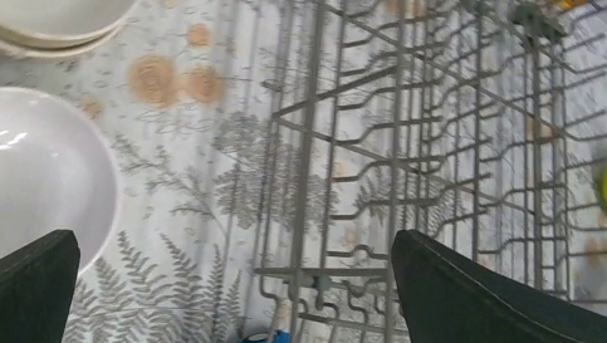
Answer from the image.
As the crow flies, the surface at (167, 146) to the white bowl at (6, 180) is 11.0 cm.
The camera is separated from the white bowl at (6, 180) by 30.7 cm.
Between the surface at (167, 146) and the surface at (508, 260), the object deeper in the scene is the surface at (508, 260).
